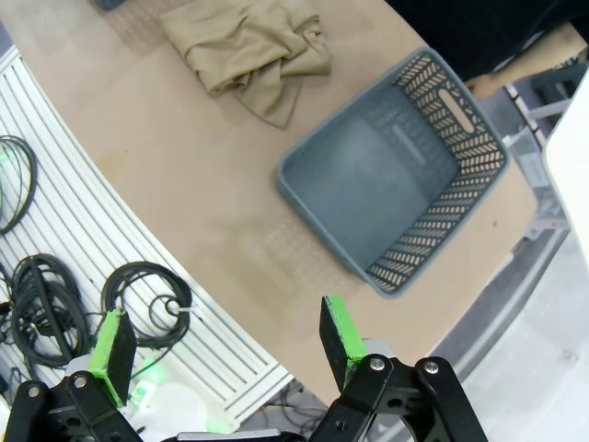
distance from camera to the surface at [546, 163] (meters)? ~0.61 meters.
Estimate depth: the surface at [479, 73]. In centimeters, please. ~65 centimeters.
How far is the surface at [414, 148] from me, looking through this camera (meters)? ~0.54 meters.
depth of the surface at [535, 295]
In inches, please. ~59 inches.
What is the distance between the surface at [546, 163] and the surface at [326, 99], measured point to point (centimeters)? ~54 centimeters.
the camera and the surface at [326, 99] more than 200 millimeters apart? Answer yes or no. Yes.
